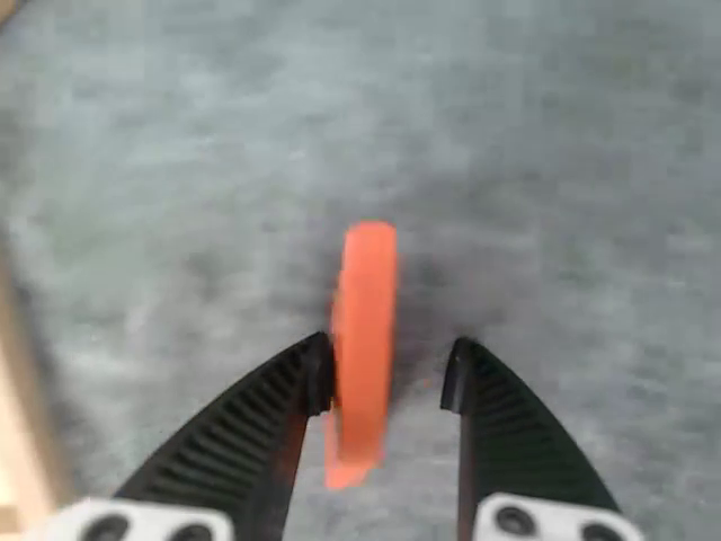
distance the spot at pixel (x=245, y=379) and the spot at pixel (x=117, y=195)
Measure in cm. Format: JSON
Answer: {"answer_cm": 4.9}
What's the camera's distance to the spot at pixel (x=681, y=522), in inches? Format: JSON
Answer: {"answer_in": 5.4}
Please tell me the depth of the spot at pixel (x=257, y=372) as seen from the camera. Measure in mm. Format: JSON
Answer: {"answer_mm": 106}
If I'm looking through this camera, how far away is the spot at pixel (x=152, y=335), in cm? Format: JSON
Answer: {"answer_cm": 12.3}
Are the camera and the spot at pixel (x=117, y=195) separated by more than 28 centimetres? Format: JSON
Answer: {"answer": false}
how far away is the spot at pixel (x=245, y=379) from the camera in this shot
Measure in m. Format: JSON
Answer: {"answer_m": 0.104}
